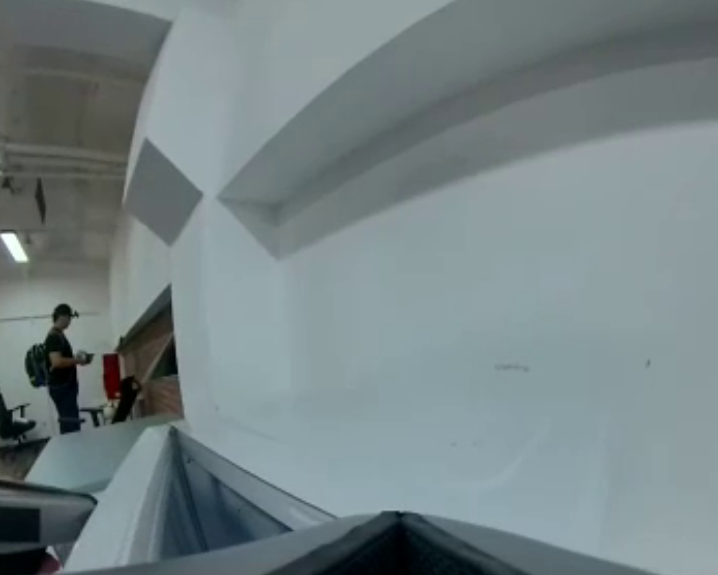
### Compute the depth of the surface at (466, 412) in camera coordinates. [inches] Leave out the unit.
16.7

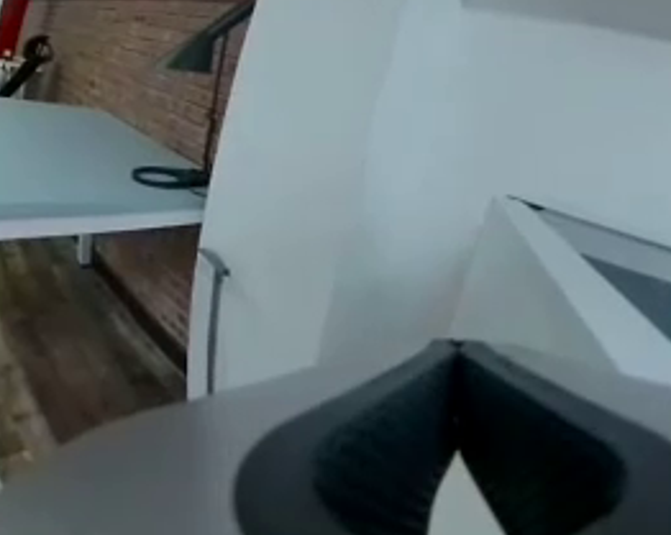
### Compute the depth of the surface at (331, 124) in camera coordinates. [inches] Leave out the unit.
25.5

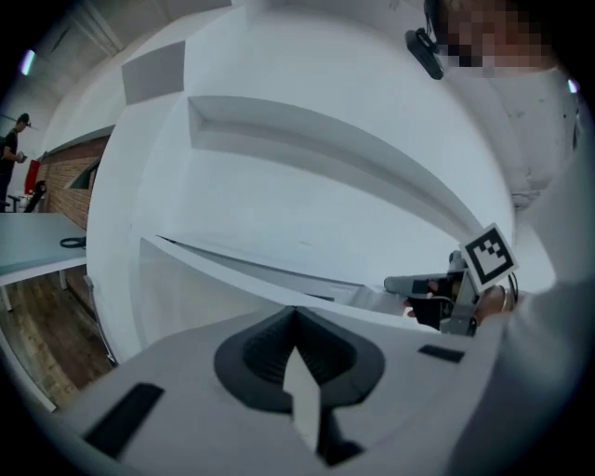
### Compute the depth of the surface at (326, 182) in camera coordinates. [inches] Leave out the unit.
21.8

